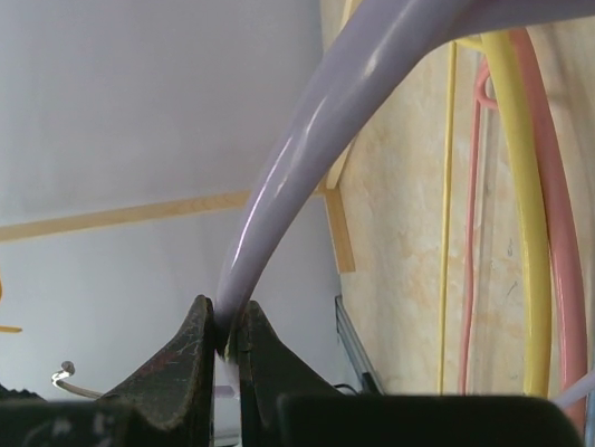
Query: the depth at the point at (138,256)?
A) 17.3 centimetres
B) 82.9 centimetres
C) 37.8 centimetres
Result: B
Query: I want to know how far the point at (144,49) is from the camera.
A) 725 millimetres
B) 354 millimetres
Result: A
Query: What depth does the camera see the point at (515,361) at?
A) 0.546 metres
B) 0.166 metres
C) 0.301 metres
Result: C
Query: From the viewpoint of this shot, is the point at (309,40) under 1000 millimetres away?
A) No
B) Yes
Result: B
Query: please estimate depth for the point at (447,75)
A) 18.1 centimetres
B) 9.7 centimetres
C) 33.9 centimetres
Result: C
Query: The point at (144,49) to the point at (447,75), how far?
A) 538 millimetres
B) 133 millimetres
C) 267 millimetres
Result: A
